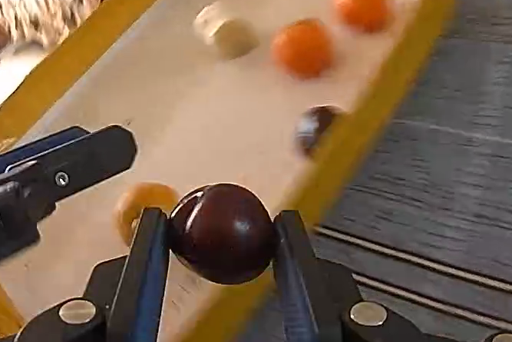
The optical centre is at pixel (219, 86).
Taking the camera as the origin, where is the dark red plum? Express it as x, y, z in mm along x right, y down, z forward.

(2, 31, 109)

